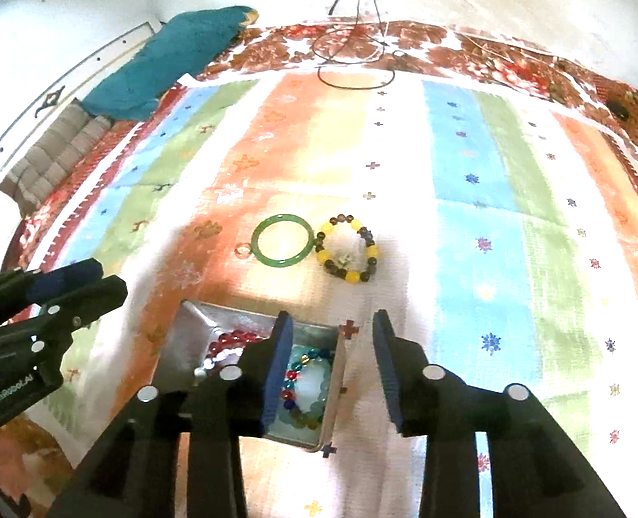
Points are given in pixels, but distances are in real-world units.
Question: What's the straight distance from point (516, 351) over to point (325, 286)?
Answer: I get 209mm.

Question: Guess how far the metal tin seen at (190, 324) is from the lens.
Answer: Close to 235mm.

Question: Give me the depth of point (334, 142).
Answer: 412mm or so.

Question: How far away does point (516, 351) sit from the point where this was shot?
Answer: 218mm or so.

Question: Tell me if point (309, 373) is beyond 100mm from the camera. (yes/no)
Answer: yes

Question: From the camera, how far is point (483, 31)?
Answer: It's about 578mm away.

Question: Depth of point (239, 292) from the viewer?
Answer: 295mm.

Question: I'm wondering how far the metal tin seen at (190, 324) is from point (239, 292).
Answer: I'd say 72mm.

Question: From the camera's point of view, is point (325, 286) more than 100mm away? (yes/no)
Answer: yes

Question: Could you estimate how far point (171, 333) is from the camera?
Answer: The camera is 212mm from point (171, 333).

